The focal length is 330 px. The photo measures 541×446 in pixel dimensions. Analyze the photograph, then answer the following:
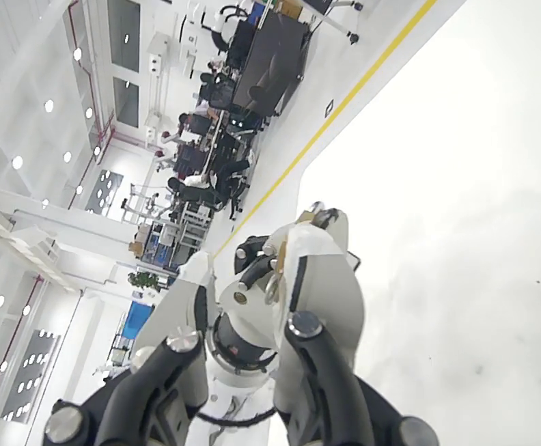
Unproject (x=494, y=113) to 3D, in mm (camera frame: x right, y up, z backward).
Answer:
(213, 104, -347)

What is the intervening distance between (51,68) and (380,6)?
4526 millimetres

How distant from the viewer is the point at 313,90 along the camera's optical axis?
10.779 ft

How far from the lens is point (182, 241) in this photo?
16.957 ft

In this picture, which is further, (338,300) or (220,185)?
(220,185)

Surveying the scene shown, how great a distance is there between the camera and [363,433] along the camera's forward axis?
6.3 cm

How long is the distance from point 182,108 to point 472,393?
6347mm

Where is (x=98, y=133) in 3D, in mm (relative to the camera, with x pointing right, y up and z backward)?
(-3301, 1772, -6052)

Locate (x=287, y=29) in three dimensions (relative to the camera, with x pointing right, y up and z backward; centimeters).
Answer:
(19.4, 214.3, -383.3)

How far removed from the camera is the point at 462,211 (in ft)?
1.129

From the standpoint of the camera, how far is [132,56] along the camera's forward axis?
566.6cm

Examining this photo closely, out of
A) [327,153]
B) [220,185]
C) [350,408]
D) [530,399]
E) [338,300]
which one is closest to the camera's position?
[350,408]

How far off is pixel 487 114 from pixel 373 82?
6.685 feet

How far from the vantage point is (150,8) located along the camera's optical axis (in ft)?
16.813

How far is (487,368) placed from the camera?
0.874ft

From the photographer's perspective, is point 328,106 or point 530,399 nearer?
point 530,399

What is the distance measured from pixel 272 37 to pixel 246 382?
161.94 inches

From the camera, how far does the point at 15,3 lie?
3.179 m

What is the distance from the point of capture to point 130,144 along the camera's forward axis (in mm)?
6227

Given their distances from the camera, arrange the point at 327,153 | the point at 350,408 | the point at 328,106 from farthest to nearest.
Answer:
the point at 328,106 → the point at 327,153 → the point at 350,408

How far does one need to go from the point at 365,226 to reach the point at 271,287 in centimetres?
28.9

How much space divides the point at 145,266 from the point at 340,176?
4.779 meters

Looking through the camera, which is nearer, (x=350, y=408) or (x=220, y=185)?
(x=350, y=408)
